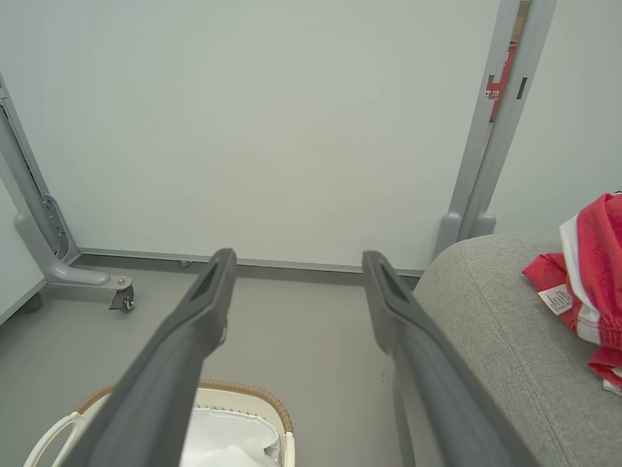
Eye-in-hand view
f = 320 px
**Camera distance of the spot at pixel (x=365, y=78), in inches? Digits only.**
23.8

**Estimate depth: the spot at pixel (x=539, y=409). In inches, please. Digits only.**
9.4

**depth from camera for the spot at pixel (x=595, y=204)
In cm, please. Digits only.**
26.9

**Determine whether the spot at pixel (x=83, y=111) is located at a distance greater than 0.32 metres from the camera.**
Yes.

